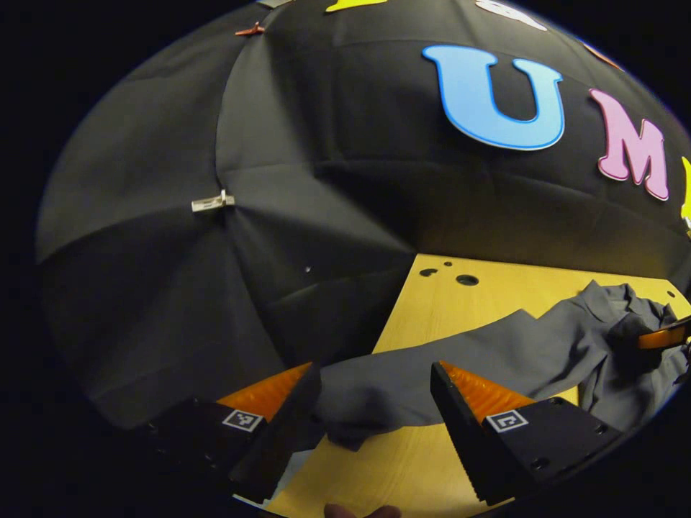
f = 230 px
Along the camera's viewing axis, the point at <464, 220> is 20 inches out.
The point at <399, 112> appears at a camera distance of 15 inches.
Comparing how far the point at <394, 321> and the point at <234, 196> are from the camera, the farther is the point at <234, 196>.
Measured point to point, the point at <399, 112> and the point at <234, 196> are 16 inches apart.
